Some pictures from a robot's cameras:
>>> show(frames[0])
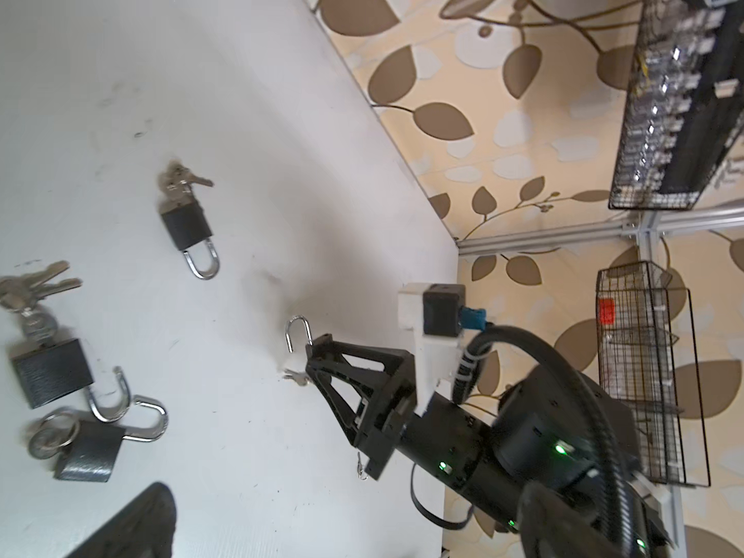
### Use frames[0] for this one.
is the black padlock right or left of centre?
left

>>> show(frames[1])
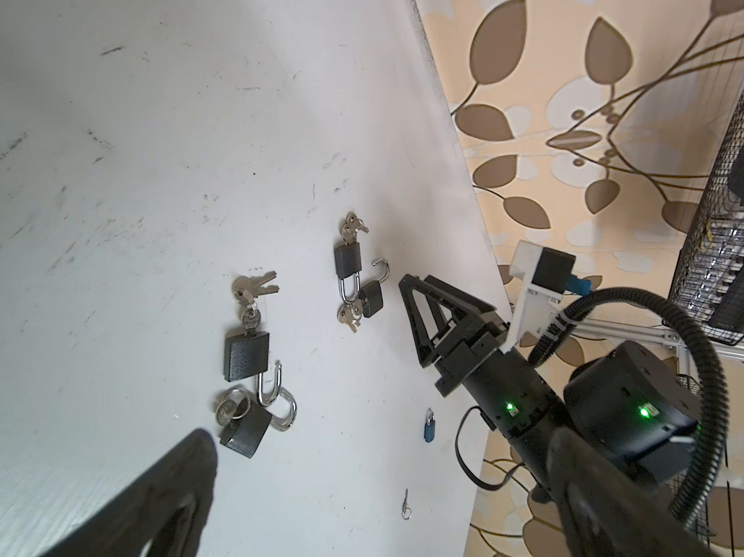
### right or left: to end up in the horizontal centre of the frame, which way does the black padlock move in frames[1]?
right

